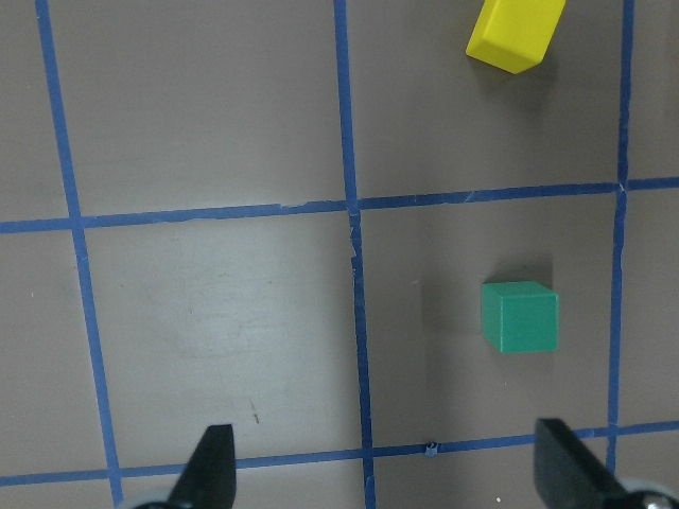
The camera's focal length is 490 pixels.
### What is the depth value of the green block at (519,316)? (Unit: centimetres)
Around 40 cm.

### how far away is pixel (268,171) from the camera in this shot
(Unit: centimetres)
42 cm.

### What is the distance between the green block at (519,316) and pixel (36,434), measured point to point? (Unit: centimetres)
45 cm

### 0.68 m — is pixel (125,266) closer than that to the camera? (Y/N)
Y

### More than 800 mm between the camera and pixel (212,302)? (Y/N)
N

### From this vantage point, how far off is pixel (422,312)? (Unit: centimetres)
It's roughly 45 cm from the lens.

